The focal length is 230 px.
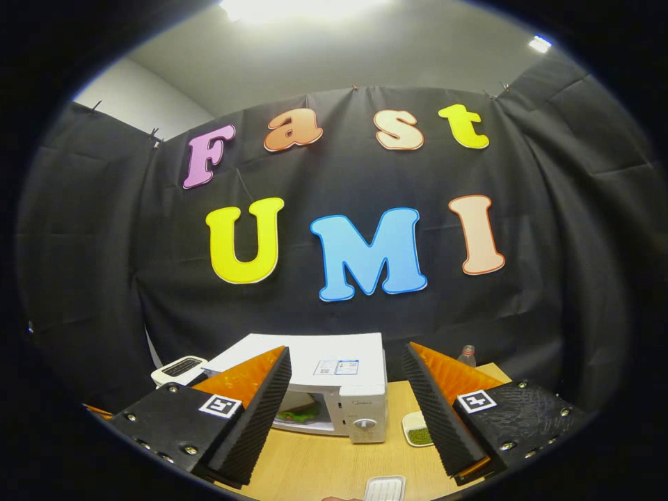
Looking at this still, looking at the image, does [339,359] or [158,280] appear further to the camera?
[158,280]

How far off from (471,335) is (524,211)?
54.1 cm

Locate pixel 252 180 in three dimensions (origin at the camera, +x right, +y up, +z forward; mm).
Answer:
(-288, 281, 717)

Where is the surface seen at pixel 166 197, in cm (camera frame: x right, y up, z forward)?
(-71.1, 25.9, 71.7)

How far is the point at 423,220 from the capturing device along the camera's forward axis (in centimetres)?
66.1

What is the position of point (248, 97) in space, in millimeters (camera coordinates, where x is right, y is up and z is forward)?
(-834, 1671, 1518)

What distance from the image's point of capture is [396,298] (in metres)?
0.649

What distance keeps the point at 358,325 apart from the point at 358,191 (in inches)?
19.00

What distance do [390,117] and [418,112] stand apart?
0.422 feet

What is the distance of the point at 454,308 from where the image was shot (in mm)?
614

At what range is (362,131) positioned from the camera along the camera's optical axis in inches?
27.29

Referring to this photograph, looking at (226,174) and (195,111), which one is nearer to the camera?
(226,174)

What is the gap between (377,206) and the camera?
0.677 meters

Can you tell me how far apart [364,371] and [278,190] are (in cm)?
64.4

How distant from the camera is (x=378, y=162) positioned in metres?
0.682

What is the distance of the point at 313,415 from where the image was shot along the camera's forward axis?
406 mm

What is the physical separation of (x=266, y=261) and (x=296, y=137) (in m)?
0.516

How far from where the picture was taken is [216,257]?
0.706 m

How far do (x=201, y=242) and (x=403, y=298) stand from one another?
73.4 cm

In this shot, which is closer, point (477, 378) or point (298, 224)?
point (477, 378)

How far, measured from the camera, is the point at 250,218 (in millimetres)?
710

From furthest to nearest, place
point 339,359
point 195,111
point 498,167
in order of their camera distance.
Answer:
point 195,111
point 498,167
point 339,359

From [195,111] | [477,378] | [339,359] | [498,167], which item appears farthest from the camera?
[195,111]
